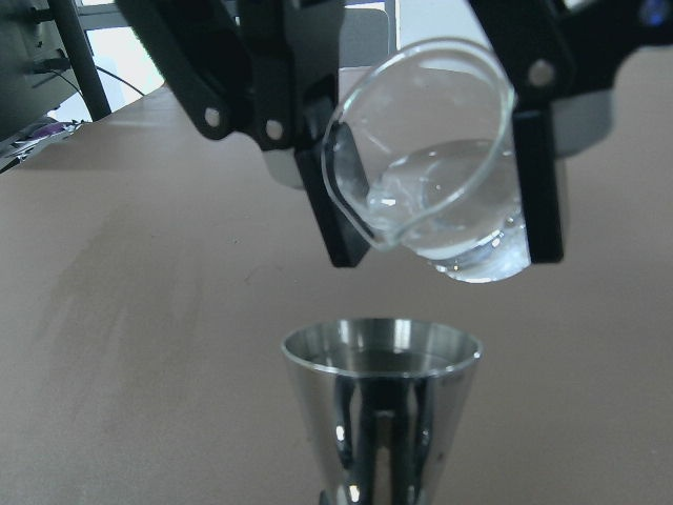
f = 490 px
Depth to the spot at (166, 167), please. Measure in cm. Around 68 centimeters.
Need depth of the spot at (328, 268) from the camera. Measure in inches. Its depth is about 17 inches.
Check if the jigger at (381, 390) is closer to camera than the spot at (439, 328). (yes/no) Yes.
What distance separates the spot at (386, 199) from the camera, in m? 0.13 meters, roughly.
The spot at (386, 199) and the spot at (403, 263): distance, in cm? It's about 30 centimeters.
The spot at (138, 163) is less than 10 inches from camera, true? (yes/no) No.
